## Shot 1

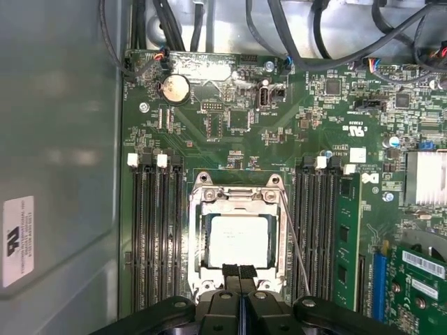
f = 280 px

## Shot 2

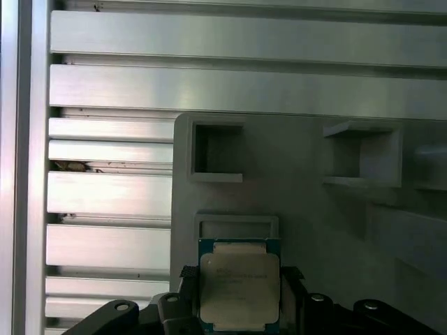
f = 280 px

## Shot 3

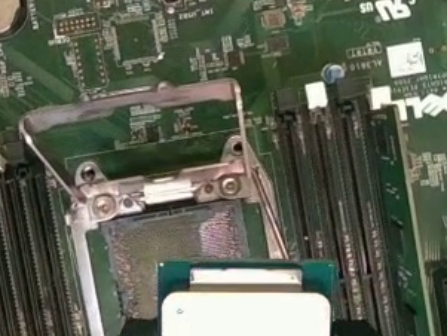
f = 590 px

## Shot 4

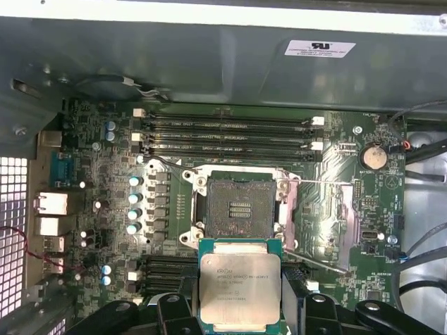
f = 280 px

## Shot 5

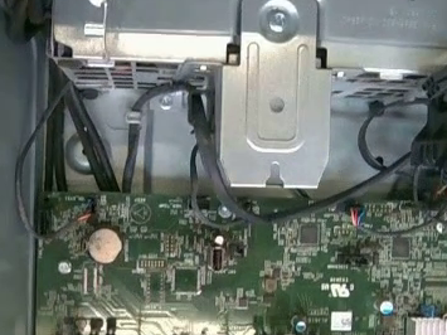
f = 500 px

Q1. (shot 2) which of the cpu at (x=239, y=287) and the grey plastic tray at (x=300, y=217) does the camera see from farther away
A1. grey plastic tray

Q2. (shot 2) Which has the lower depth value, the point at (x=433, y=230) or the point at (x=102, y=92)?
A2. point at (x=433, y=230)

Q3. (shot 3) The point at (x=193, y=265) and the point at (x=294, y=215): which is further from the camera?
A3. point at (x=294, y=215)

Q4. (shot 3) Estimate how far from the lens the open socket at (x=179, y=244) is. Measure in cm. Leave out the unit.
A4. 22.0

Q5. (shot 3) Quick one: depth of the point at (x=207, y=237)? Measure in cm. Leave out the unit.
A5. 21.9

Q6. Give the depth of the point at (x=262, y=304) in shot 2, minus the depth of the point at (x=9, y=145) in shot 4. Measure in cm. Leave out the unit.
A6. -4.9

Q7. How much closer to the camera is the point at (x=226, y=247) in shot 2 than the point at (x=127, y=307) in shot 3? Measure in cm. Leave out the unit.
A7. 7.8

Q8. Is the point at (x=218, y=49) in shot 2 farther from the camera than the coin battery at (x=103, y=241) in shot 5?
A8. No.

